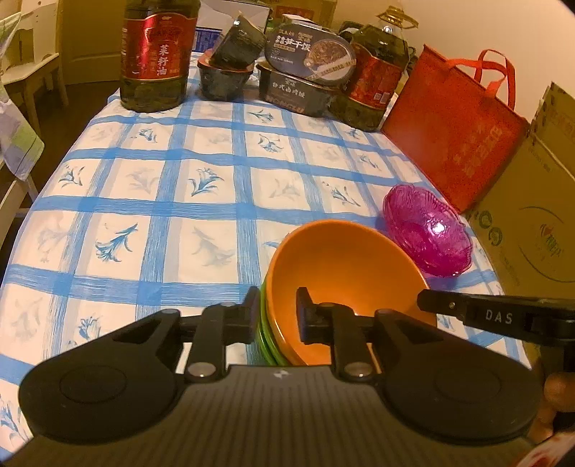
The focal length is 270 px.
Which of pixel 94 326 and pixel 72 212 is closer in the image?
pixel 94 326

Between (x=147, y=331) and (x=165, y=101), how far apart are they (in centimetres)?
52.4

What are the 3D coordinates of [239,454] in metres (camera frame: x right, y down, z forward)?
(-0.007, 0.041, 0.035)

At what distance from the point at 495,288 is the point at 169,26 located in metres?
0.792

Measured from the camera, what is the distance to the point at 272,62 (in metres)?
0.528

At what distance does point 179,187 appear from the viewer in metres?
0.358

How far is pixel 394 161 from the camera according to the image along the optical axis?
22.69 inches

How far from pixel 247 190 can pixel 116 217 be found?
18.8 centimetres

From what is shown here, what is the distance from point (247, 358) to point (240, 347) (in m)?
0.014

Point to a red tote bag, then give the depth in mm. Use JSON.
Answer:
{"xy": [452, 129], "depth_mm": 484}

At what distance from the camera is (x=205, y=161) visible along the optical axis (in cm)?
40.5

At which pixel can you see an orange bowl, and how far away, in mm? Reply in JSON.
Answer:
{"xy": [344, 266], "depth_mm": 228}

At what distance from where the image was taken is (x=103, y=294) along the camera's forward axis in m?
0.234

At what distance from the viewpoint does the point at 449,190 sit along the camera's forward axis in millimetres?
534

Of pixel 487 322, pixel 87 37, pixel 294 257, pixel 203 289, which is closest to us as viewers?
pixel 487 322

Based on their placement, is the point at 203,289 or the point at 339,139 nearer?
the point at 203,289

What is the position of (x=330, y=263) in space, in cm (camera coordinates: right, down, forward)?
(4.3, 3.1, 22.6)

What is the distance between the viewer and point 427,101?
0.524 metres

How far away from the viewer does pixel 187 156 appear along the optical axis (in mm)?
402
